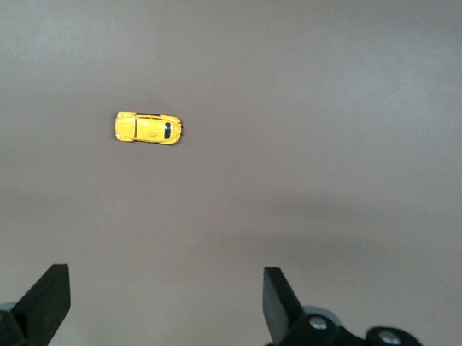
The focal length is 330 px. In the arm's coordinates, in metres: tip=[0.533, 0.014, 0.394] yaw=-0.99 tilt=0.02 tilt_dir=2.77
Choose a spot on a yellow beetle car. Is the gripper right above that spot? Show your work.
Yellow beetle car: pixel (153, 128)
Spot straight below the gripper: (185, 159)
Error right in the picture ~ -0.049 m
Error up in the picture ~ 0.053 m
Picture right, in the arm's axes = (cos(yaw), sin(yaw)) = (cos(-0.99), sin(-0.99)) = (0.549, -0.836)
Picture up, in the arm's axes = (-sin(yaw), cos(yaw)) = (0.836, 0.549)
Move = error right * picture right + error up * picture up = -0.049 * (0.549, -0.836) + 0.053 * (0.836, 0.549) = (0.017, 0.070) m
New position = tip + move = (0.533, 0.014) + (0.017, 0.070) = (0.550, 0.084) m
Length of the move = sqrt(0.017**2 + 0.070**2) = 0.072 m
Lined up (within 0.02 m)? 0.072 >= 0.02, so no
